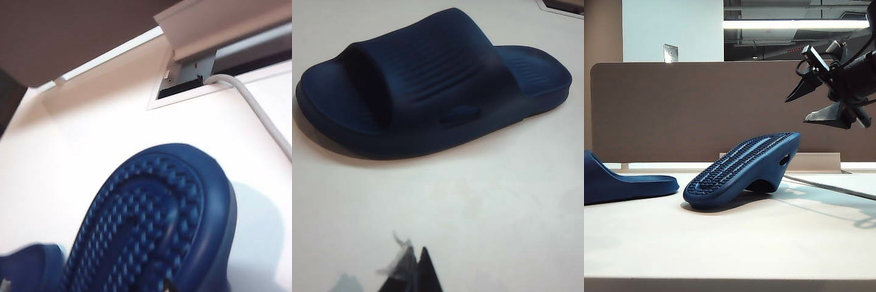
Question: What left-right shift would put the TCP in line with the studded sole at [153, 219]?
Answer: Around 3 centimetres right.

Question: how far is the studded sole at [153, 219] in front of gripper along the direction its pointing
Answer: 6 centimetres more.

